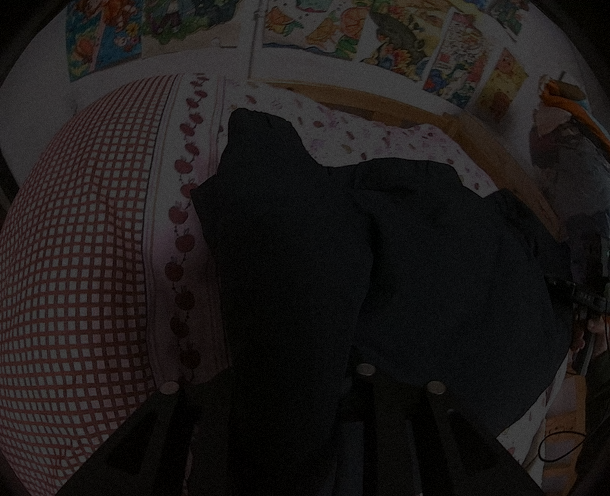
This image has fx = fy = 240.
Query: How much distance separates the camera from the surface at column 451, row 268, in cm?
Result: 13.3 cm.
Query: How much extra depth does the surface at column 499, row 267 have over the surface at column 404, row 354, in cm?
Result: 3.0 cm.
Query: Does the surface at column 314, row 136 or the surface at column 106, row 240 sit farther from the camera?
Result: The surface at column 314, row 136.
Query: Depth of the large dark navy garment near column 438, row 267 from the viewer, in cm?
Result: 13.1 cm.
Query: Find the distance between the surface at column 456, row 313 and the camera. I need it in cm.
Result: 12.3 cm.
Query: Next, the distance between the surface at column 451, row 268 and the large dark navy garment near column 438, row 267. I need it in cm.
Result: 1.3 cm.
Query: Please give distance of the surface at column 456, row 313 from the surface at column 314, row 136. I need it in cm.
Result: 32.6 cm.
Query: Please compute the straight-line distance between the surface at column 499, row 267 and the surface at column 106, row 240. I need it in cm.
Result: 30.8 cm.
